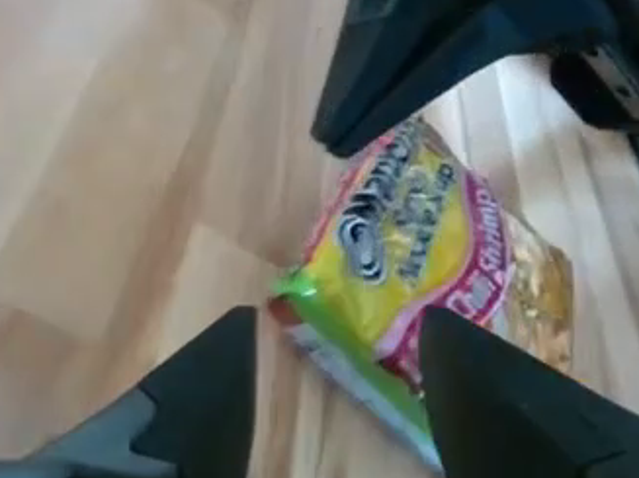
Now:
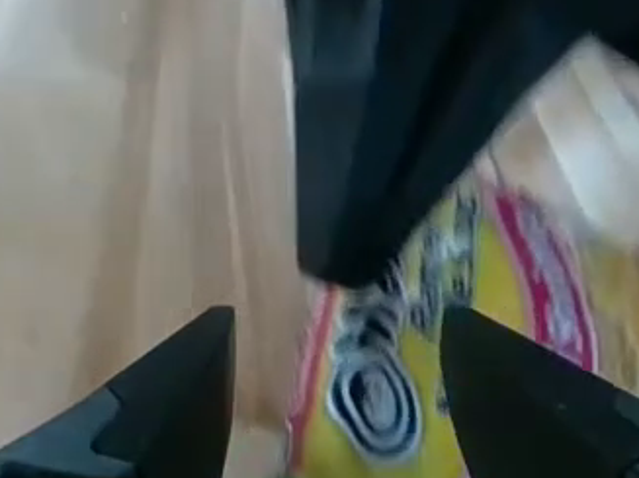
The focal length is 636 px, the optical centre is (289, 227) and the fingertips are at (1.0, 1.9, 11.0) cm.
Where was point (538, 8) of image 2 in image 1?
[502, 11]
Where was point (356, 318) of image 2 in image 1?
[359, 200]
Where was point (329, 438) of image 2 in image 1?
[334, 245]
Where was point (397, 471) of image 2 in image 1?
[367, 288]
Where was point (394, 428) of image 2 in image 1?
[370, 266]
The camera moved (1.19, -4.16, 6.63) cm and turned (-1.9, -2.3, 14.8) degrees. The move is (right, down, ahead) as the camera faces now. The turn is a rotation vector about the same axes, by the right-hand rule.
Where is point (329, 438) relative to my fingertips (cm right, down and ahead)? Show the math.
Match in image 1: (334, 245)
Lens distortion: small
Without the rotation = (334, 245) rotated by (1.9, 2.3, -14.8) degrees = (360, 209)
Parallax in y = 209 - 438 = -229 px
Pixels from centre = 209 - 227 = -18 px
Depth = (focal length * move down - pixels from centre * move ahead) / parallax = (636 * (-4.16) - (-18) * 6.63) / (-229) = (-2645.76 - (-119.34)) / (-229) = -2526.42 / (-229) = 11.0 cm
Right of the camera = (x - centre x) * depth / focal length = (329 - 289) * 11.0 / 636 = 0.7 cm
Down from the camera = (y - centre y) * depth / focal length = (438 - 227) * 11.0 / 636 = 3.6 cm
From the fingertips = (right, down, depth) - fingertips = (0.7, 3.6, 11.0) - (1.0, 1.9, 11.0) = (-0.3, 1.7, 0.0) cm
Between the fingers? maybe
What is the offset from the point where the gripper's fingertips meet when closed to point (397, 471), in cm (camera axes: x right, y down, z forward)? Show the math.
Match in image 1: (367, 288)
Lens distortion: small
Without the rotation = (367, 288) rotated by (1.9, 2.3, -14.8) degrees = (403, 242)
Parallax in y = 242 - 471 = -229 px
Pixels from centre = 242 - 227 = 15 px
Depth = (focal length * move down - pixels from centre * move ahead) / parallax = (636 * (-4.16) - 15 * 6.63) / (-229) = (-2645.76 - 99.45) / (-229) = -2745.21 / (-229) = 12.0 cm
Right of the camera = (x - centre x) * depth / focal length = (397 - 289) * 12.0 / 636 = 2.0 cm
Down from the camera = (y - centre y) * depth / focal length = (471 - 227) * 12.0 / 636 = 4.6 cm
From the fingertips = (right, down, depth) - fingertips = (2.0, 4.6, 12.0) - (1.0, 1.9, 11.0) = (1.0, 2.7, 1.0) cm
Between the fingers? no
